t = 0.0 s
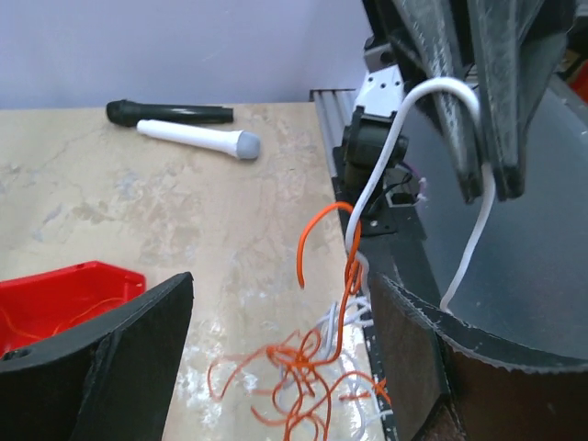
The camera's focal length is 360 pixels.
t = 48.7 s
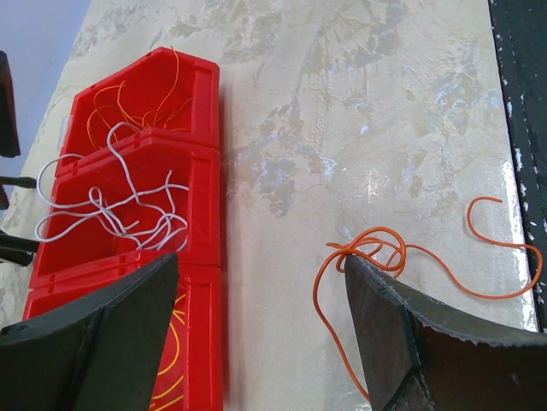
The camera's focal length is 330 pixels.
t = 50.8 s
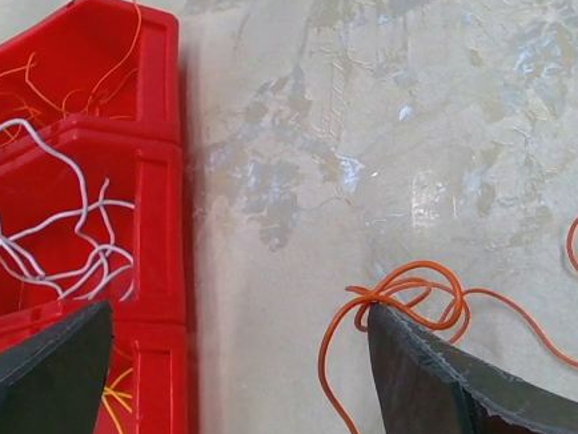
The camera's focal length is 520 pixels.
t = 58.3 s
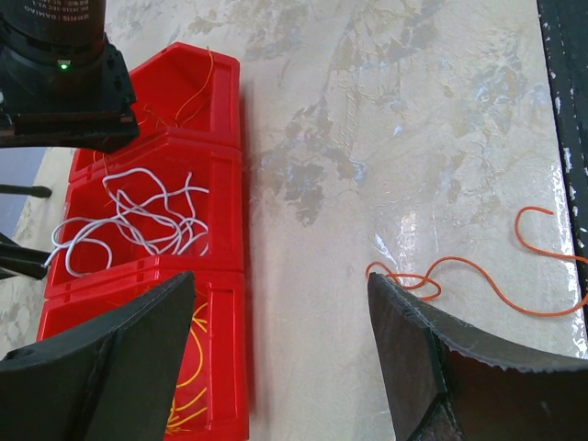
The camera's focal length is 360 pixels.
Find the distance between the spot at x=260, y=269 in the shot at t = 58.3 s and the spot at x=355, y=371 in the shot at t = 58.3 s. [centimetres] 11.7cm
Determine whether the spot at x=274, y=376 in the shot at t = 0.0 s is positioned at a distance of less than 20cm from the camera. nope
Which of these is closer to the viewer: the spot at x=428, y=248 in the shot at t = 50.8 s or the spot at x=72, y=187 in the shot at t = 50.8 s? the spot at x=428, y=248 in the shot at t = 50.8 s
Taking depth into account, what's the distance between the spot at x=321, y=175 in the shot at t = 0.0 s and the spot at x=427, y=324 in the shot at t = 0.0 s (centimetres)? 54.3cm
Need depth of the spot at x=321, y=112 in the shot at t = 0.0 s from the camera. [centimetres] 73.1cm
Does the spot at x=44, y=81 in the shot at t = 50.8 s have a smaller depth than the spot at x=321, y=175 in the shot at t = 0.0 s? yep
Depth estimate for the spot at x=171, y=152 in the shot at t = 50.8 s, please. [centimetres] 33.3cm
